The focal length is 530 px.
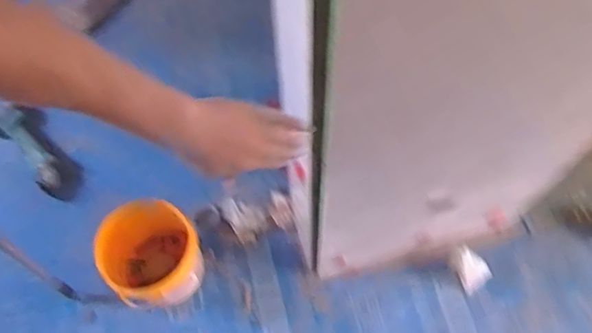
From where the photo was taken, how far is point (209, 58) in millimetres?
1709

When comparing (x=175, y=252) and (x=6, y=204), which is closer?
(x=175, y=252)

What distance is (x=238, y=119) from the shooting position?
554 millimetres

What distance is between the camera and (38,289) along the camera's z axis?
1.41m

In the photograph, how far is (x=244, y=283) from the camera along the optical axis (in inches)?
56.71

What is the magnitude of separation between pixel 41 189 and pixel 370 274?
0.98 metres

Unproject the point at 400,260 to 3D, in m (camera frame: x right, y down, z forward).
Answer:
(0.277, 0.250, 1.416)

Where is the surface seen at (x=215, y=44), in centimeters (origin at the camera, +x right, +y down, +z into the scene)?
(-26.2, -39.6, 172.7)

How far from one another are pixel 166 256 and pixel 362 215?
54.9cm

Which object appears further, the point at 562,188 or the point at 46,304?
the point at 562,188

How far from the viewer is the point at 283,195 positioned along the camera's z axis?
1483mm

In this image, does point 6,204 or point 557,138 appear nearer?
point 557,138

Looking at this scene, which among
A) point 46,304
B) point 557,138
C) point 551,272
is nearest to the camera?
point 557,138

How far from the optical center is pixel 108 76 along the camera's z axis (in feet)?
1.47

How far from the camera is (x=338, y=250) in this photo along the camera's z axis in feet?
4.28

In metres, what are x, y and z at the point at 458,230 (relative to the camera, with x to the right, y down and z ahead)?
(0.419, 0.166, 1.372)

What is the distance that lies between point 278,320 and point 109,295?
1.485ft

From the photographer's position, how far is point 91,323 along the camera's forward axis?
1389 mm

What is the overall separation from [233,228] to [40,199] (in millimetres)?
584

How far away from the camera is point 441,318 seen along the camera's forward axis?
133.3 cm

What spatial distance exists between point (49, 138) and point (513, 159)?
128.0 cm

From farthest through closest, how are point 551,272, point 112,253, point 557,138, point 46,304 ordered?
point 551,272 > point 46,304 > point 112,253 > point 557,138

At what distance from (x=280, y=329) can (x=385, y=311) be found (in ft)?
0.91
